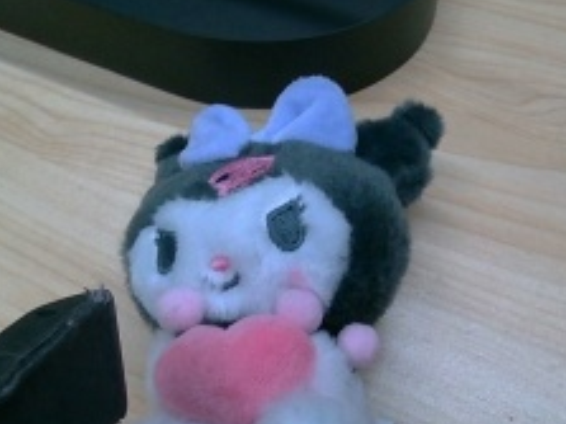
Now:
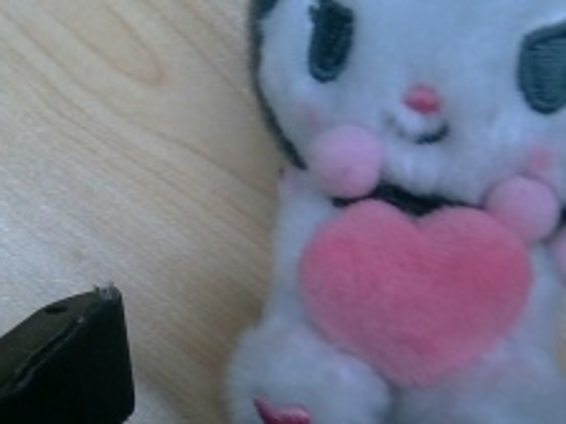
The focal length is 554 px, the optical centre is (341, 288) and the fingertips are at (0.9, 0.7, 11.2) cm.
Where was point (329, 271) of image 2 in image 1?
[167, 366]
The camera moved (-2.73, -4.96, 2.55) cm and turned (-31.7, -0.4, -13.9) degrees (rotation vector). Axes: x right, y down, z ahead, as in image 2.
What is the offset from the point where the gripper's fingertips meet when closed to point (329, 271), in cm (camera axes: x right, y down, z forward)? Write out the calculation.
Match in image 1: (167, 366)
Lens distortion: small
Without the rotation = (167, 366) rotated by (31.7, 0.4, 13.9) degrees = (179, -3)
Disparity in y = -3 - 271 = -274 px
Pixels from centre = -3 - 288 = -291 px
Depth = (focal length * move down - pixels from centre * move ahead) / disparity = (554 * (-4.96) - (-291) * 2.55) / (-274) = (-2747.84 - (-742.05)) / (-274) = -2005.79 / (-274) = 7.3 cm
Right of the camera = (x - centre x) * depth / focal length = (329 - 341) * 7.3 / 554 = -0.2 cm
Down from the camera = (y - centre y) * depth / focal length = (271 - 288) * 7.3 / 554 = -0.2 cm
From the fingertips = (right, down, depth) - fingertips = (-0.2, -0.2, 7.3) - (0.9, 0.7, 11.2) = (-1.1, -0.9, -3.9) cm
If I closed now, would that point be between the fingertips? no
